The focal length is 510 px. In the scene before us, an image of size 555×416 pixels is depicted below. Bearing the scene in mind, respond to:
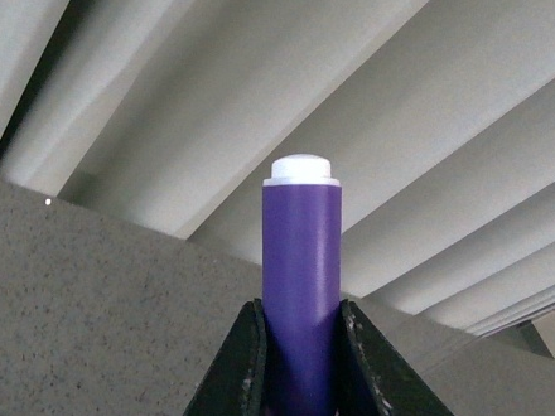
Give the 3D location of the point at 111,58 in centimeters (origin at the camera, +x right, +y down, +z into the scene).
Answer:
(-10.0, -9.0, 29.9)

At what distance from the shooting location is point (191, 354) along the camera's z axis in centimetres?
38.6

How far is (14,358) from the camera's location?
0.288 m

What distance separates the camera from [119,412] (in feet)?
1.029

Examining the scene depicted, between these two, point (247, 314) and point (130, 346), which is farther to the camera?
point (130, 346)

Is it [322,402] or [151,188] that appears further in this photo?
[151,188]

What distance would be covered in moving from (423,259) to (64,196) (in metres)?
0.383

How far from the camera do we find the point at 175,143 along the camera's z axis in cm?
41.1

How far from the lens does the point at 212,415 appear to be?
0.066m

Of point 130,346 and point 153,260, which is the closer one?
point 130,346

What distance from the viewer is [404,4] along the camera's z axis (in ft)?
1.019

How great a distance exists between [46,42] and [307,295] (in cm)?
27.3

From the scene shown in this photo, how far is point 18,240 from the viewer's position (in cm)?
34.1

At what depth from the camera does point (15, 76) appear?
0.301m

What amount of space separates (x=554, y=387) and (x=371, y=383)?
3.392 feet

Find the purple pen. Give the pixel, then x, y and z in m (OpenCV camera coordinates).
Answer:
[300,285], at (0.004, 0.014, 0.089)

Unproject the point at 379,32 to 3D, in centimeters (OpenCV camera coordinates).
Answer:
(6.4, -11.1, 32.2)

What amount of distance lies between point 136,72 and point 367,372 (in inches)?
10.95
